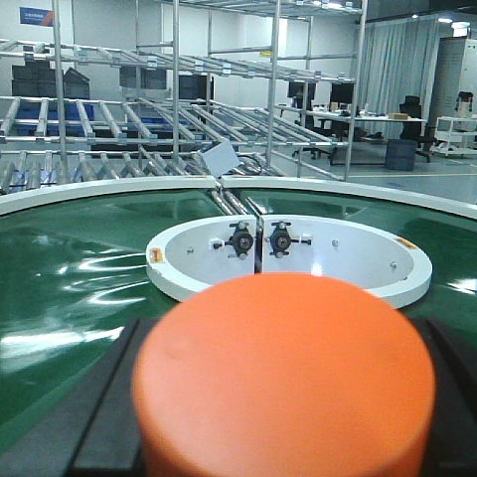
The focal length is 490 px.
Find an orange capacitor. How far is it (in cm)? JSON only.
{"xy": [284, 368], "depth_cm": 8.0}
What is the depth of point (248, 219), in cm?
132.4
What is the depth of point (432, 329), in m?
0.120
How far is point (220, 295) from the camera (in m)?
0.096
